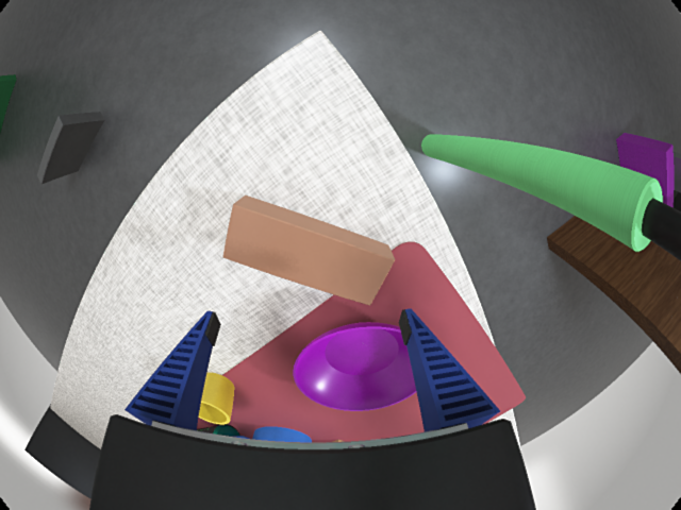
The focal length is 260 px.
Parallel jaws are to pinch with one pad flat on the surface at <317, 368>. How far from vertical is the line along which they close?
Roughly 42 degrees
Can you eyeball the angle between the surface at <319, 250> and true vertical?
Roughly 90 degrees
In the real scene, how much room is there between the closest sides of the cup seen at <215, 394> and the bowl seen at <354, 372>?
Roughly 9.0 centimeters
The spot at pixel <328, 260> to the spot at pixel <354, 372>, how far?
Roughly 13.1 centimeters
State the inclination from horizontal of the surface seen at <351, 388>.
Roughly 44 degrees
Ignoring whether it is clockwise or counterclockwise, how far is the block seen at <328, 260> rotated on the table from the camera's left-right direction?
Roughly 21 degrees
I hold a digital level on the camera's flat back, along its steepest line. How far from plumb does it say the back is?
Roughly 64 degrees
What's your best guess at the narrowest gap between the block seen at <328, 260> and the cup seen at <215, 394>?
Roughly 15.9 centimeters
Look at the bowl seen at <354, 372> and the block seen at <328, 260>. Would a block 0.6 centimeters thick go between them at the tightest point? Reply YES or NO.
YES
